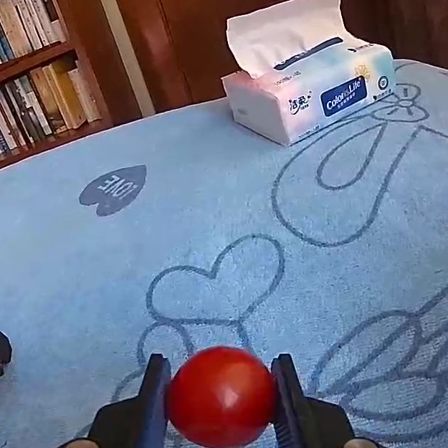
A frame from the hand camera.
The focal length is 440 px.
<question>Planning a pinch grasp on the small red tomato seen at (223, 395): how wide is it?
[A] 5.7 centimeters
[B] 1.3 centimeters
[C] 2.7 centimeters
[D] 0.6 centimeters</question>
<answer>C</answer>
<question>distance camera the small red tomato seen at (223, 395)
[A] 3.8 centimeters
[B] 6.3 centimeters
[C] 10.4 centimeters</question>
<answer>C</answer>
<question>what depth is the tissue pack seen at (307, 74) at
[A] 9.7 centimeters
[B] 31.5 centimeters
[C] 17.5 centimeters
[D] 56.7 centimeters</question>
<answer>B</answer>
